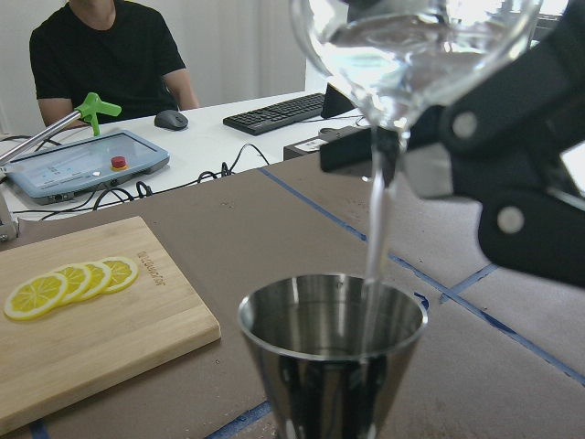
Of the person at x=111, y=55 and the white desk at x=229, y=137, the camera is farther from the person.
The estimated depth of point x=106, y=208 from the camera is 60.4 cm.
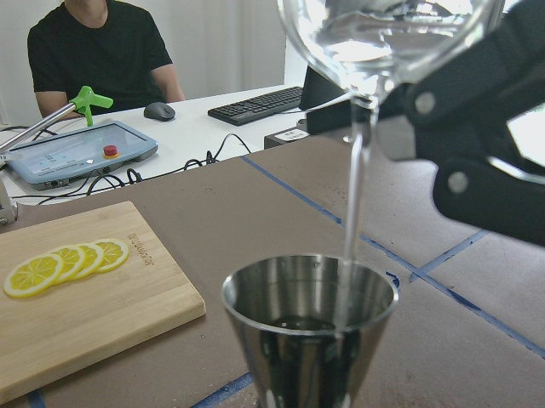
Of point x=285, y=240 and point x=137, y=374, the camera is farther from point x=285, y=240.
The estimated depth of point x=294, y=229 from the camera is 54.1 cm.
